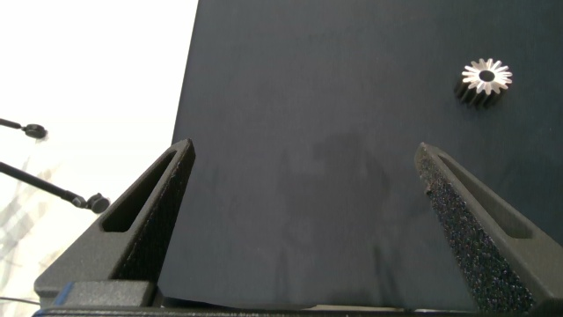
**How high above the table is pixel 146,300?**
Its height is 28.6 centimeters.

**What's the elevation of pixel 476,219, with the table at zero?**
Its height is 24.9 centimeters.

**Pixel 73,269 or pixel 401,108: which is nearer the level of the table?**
It's pixel 401,108.

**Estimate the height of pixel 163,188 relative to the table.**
Its height is 26.7 centimeters.

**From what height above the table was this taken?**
It's 34.5 centimeters up.

